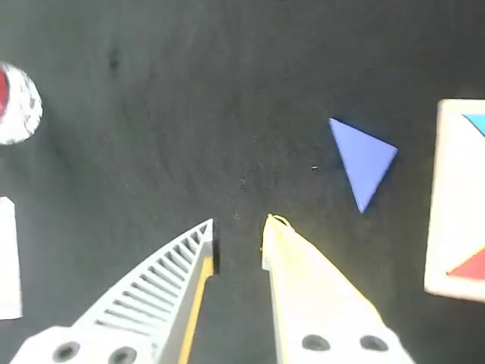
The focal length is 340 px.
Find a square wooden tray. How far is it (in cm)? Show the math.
Position in the image: (449, 197)
Opposite edges: (454, 99), (454, 297)
Span in the image = 297 − 99 = 198 px
Real span ≈ 12.7 cm
Depth = focal length × real span / span in the image = 340 × 12.7 / 198 = 21.8 cm
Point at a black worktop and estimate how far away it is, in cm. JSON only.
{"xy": [152, 114], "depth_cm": 27.0}
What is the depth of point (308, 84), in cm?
24.6
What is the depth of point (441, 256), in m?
0.22
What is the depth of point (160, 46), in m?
0.28
